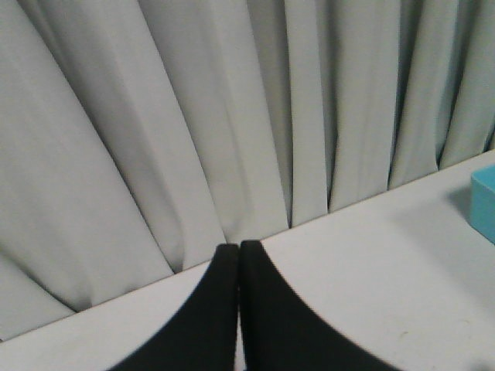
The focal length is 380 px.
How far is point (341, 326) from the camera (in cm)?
52.3
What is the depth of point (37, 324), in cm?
58.0
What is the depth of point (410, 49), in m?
0.56
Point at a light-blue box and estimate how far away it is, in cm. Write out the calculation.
Pixel: (482, 220)
Endpoints: (482, 168), (482, 234)
Size in the image = 234 − 168 = 66 px
True size ≈ 10.1 cm
Distance = focal length × true size / size in the image = 380 × 10.1 / 66 = 58.2 cm
